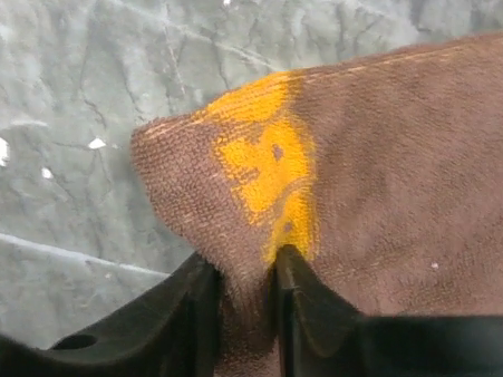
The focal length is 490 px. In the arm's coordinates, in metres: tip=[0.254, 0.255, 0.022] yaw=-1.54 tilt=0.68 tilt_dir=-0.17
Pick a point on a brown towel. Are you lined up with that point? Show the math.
Brown towel: pixel (486, 173)
Where the gripper would land if lowered vertically: (248, 254)
Error right in the picture ≈ 0.072 m
Error up in the picture ≈ 0.025 m
Picture right, in the arm's axes = (cos(yaw), sin(yaw)) = (cos(-1.54), sin(-1.54)) = (0.031, -1.000)
Picture up, in the arm's axes = (-sin(yaw), cos(yaw)) = (1.000, 0.031)
Move = error right · picture right + error up · picture up = 0.072 · (0.031, -1.000) + 0.025 · (1.000, 0.031) = (0.027, -0.071) m
New position = tip + move = (0.254, 0.255) + (0.027, -0.071) = (0.281, 0.184) m
Length of the move = √(0.027² + (-0.071)²) = 0.076 m
Lined up (within 0.02 m)? 0.076 ≥ 0.02, so no
